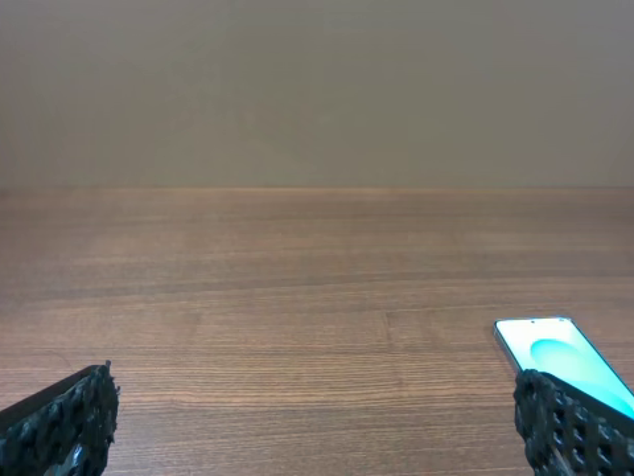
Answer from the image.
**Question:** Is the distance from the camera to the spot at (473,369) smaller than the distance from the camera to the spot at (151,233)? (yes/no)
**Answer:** Yes.

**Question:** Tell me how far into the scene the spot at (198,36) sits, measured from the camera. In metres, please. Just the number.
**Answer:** 0.524

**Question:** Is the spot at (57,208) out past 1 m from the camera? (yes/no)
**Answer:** No.

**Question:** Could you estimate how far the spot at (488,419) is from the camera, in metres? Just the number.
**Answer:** 0.288

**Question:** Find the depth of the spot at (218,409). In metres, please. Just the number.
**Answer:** 0.296

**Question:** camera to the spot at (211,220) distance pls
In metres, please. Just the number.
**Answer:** 0.538

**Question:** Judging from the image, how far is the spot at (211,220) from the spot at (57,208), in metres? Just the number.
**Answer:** 0.212

